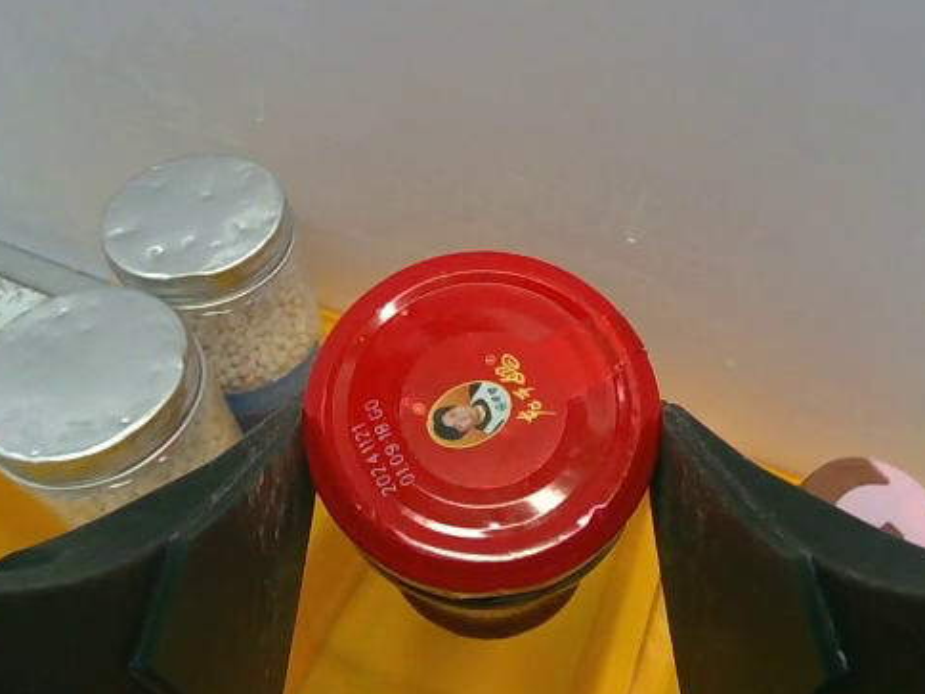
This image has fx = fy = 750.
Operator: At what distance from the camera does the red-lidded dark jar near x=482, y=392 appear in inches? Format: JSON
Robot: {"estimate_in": 5.2}
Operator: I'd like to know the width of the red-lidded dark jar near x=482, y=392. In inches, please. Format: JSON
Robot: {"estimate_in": 2.5}
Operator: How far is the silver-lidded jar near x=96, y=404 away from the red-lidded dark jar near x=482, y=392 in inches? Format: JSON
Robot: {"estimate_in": 4.5}
